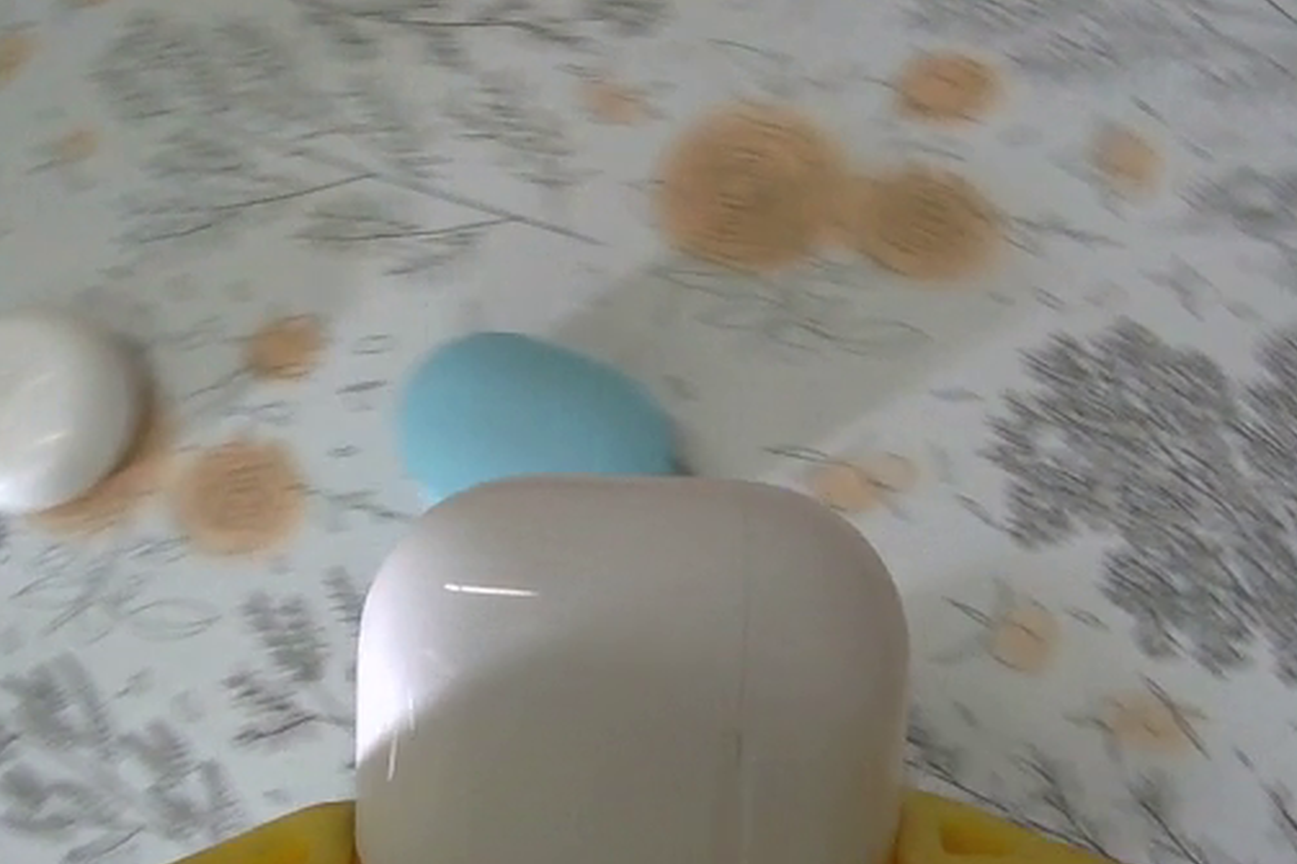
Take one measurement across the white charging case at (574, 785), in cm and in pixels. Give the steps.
Actual span ~ 4.2 cm
Opposite edges: (359, 785), (898, 785)
Apparent span = 898 - 359 = 539 px
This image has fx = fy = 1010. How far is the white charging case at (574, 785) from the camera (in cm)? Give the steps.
Distance from the camera = focal length * actual span / apparent span = 1010 * 4.2 / 539 = 7.9 cm
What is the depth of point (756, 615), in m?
0.07
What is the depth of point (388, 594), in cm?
8.1
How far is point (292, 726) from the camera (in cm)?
21.9
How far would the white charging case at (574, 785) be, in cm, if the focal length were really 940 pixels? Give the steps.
Distance from the camera = focal length * actual span / apparent span = 940 * 4.2 / 539 = 7.3 cm
